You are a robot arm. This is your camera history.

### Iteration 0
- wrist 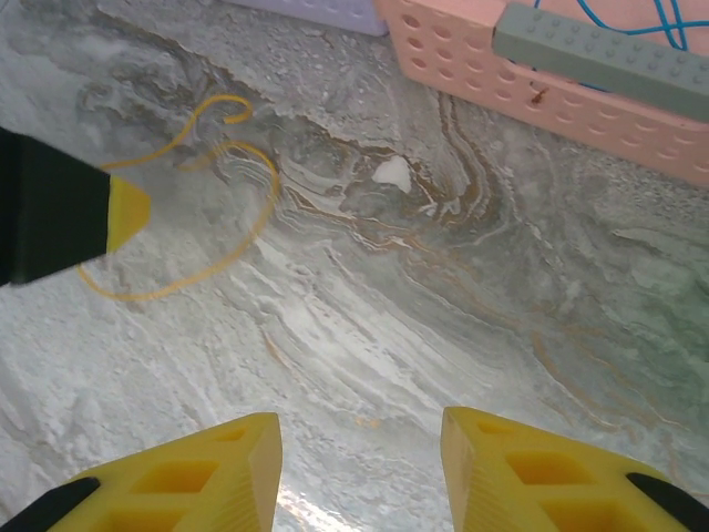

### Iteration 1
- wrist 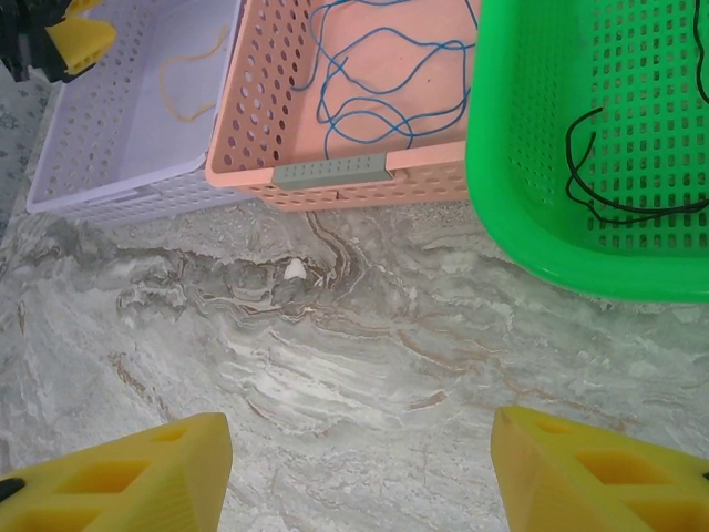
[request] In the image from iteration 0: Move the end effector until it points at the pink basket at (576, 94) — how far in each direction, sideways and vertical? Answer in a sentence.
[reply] Shift 0.087 m right and 0.061 m up.
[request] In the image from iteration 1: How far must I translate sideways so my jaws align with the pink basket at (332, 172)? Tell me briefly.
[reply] Looks like 0.014 m left.
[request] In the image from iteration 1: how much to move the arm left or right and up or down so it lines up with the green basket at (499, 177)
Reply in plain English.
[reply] Needs 0.063 m right and 0.026 m up to point at the green basket at (499, 177).
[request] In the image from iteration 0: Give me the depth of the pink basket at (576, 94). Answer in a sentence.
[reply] I'd estimate 0.171 m.
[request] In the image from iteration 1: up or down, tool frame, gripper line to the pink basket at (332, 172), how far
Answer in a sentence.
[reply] Shift 0.013 m up to line up.
